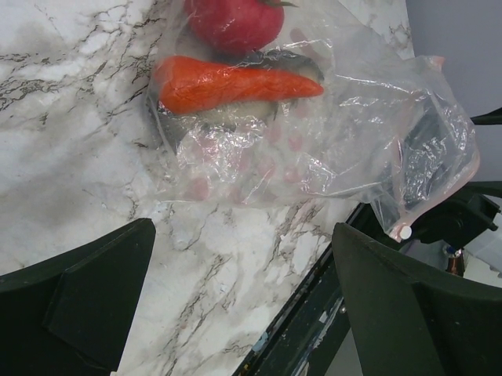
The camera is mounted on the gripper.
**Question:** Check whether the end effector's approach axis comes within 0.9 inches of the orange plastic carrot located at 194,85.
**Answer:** No.

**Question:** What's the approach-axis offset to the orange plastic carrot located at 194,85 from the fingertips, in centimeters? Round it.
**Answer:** Something like 12 centimeters.

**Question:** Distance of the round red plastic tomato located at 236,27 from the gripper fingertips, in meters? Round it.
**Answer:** approx 0.16 meters

